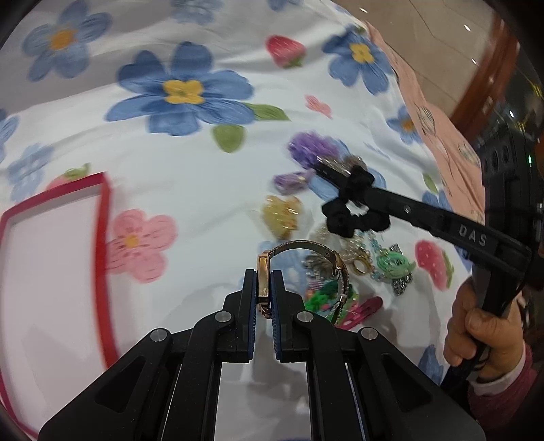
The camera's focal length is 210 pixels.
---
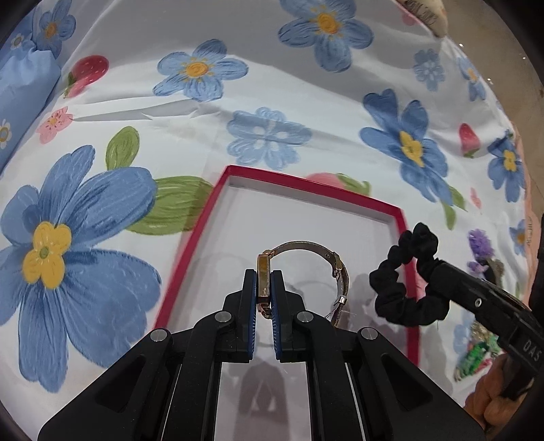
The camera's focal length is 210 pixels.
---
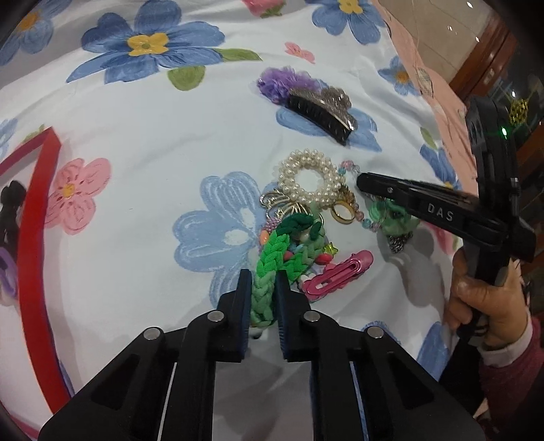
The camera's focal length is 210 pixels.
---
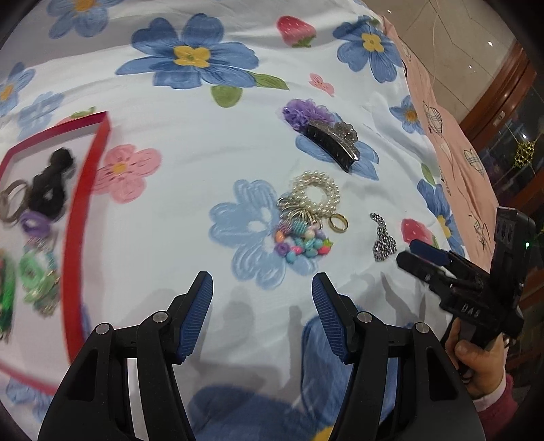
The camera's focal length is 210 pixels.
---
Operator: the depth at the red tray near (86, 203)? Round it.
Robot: 14 cm.
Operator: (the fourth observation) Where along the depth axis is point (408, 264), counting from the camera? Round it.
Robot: 16 cm.
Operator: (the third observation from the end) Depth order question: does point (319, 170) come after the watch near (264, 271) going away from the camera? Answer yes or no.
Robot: Yes.
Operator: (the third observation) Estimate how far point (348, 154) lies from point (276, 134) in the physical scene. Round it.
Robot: 8 cm.
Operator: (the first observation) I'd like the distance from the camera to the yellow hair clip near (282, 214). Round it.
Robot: 21 cm.
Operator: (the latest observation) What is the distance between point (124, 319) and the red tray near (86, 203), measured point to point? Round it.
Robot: 11 cm.
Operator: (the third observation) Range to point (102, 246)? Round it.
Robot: 11 cm.
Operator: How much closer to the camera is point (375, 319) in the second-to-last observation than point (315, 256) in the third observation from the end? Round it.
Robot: 7 cm.
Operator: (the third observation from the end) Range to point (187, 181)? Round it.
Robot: 21 cm.
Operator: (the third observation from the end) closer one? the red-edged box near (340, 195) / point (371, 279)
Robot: Point (371, 279).
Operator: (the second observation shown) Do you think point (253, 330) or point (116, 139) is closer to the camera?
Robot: Point (253, 330).
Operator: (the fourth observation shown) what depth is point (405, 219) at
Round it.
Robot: 27 cm.
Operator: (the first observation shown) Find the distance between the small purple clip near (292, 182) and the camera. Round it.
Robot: 24 cm.
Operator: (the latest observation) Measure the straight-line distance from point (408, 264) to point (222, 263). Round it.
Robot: 17 cm.
